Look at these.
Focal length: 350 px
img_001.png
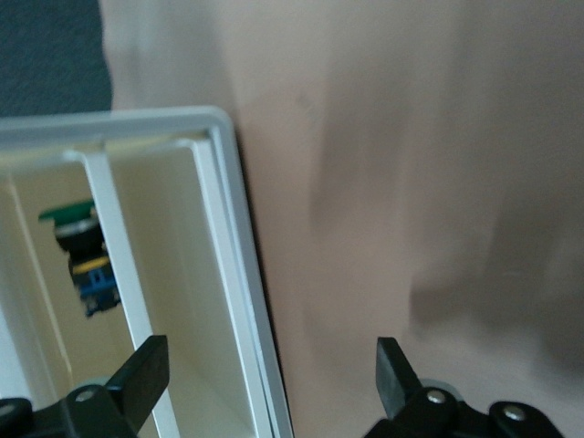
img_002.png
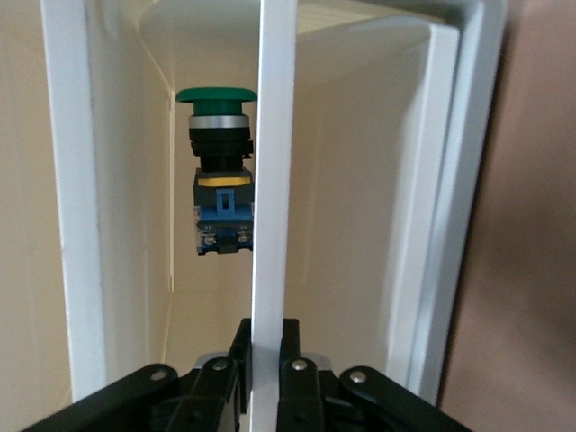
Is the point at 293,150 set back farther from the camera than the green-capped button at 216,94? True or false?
True

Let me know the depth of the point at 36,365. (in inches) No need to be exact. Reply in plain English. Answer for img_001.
Measured from the camera, the point at 36,365 is 10 inches away.

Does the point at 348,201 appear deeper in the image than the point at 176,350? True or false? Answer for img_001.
False

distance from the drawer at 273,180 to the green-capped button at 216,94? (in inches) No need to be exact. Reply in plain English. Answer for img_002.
The straight-line distance between the drawer at 273,180 and the green-capped button at 216,94 is 2 inches.

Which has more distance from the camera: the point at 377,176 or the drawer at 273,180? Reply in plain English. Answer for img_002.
Checking the drawer at 273,180 against the point at 377,176, the farther from the camera turns out to be the point at 377,176.

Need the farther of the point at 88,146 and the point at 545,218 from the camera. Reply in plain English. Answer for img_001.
Between the point at 88,146 and the point at 545,218, the greater distance from the camera belongs to the point at 88,146.

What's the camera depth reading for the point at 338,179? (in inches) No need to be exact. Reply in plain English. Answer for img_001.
The camera sees the point at 338,179 at a depth of 7 inches.

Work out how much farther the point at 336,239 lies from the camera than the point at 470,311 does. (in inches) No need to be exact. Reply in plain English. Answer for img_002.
Measured from the camera, the point at 336,239 sits behind the point at 470,311 by 4 inches.

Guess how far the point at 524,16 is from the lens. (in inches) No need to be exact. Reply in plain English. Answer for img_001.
The camera sees the point at 524,16 at a depth of 4 inches.

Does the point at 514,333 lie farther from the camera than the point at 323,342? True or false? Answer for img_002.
False

